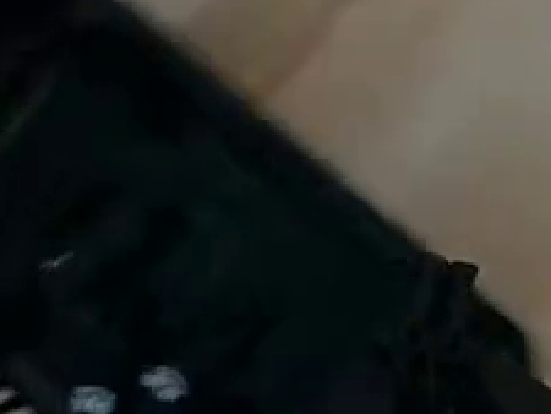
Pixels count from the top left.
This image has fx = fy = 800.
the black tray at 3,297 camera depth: 22 cm
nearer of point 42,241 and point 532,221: Point 532,221
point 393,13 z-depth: 20 cm
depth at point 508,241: 18 cm
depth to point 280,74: 20 cm
